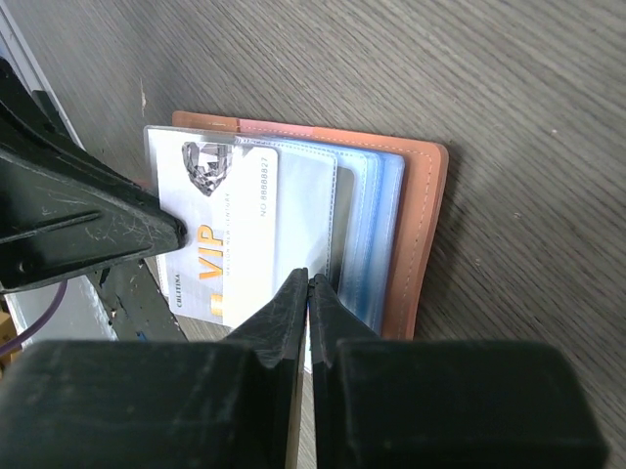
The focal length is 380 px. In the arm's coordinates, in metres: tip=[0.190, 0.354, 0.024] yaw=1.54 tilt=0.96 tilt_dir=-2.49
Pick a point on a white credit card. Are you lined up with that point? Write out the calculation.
White credit card: at (250, 188)
Going straight down, the gripper lands at: (326, 274)
Gap right in the picture ≈ -0.023 m
Gap up in the picture ≈ 0.035 m
Picture right, in the arm's axes = (cos(yaw), sin(yaw)) = (cos(1.54), sin(1.54)) = (0.031, 1.000)
Picture up, in the arm's axes = (-sin(yaw), cos(yaw)) = (-1.000, 0.031)
Move = gap right × picture right + gap up × picture up = -0.023 × (0.031, 1.000) + 0.035 × (-1.000, 0.031) = (-0.036, -0.022) m
Target = tip + move = (0.190, 0.354) + (-0.036, -0.022) = (0.154, 0.332) m
Length of the move = √((-0.036)² + (-0.022)²) = 0.042 m
Lined up (within 0.02 m)? 0.042 ≥ 0.02, so no
